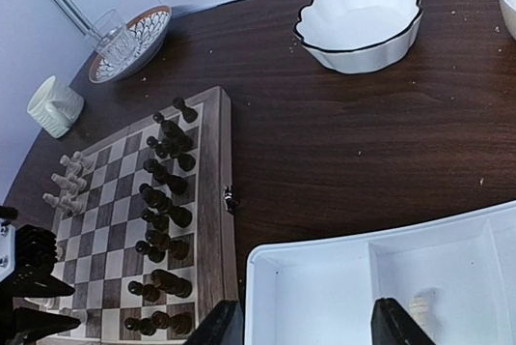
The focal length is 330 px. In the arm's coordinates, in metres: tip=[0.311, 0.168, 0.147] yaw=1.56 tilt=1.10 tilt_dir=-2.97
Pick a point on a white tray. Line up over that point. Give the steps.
White tray: at (307, 299)
Where the gripper would land: (376, 335)
Offset right in the image ≈ -0.048 m
Offset up in the image ≈ 0.030 m
Image right, in the arm's axes = (cos(yaw), sin(yaw)) = (cos(1.56), sin(1.56)) = (0.011, 1.000)
Image up, in the arm's axes = (-sin(yaw), cos(yaw)) = (-1.000, 0.011)
Move = offset right × image right + offset up × image up = -0.048 × (0.011, 1.000) + 0.030 × (-1.000, 0.011) = (-0.031, -0.048) m
Target = tip + move = (0.311, 0.168) + (-0.031, -0.048) = (0.280, 0.120) m
Length of the move = √((-0.031)² + (-0.048)²) = 0.057 m
Lined up before the move (within 0.02 m)? 0.057 ≥ 0.02, so no
